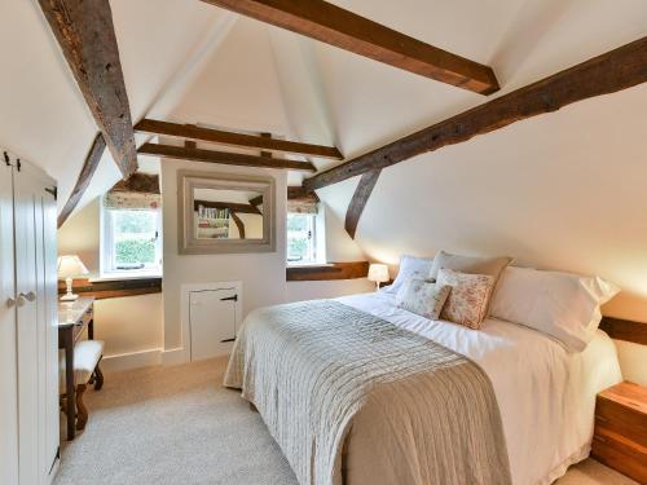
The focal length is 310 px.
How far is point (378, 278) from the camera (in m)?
4.039
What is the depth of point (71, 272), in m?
2.588
